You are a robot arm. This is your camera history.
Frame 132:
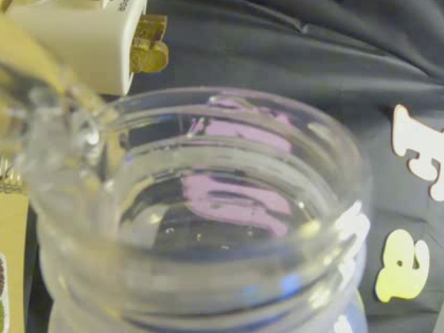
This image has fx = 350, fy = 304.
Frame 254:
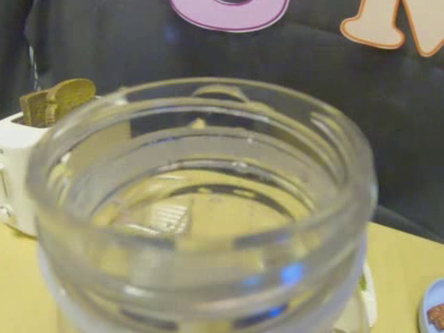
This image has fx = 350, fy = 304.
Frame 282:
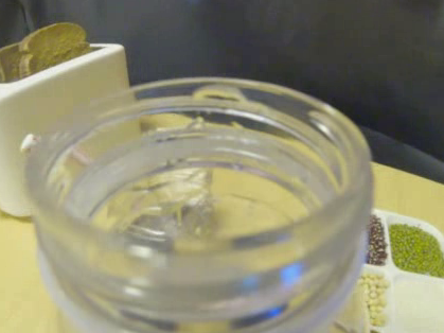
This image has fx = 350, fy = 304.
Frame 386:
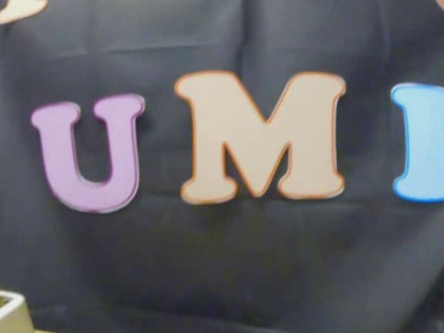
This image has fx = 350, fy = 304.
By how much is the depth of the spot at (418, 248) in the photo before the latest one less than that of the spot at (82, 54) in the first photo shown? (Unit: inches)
3.1
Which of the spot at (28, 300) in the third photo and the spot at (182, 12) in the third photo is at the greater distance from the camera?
spot at (182, 12) in the third photo
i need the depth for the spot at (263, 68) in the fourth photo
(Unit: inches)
28.7
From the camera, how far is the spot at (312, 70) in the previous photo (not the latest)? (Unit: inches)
22.5
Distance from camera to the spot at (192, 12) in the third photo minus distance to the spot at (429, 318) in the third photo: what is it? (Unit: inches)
15.4
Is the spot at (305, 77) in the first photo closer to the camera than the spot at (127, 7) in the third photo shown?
No.
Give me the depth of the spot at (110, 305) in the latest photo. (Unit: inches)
31.1
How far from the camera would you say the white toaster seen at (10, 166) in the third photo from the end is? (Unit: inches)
14.8
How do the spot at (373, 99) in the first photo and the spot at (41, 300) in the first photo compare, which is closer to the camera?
spot at (41, 300) in the first photo
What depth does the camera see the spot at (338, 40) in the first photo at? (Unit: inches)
39.5
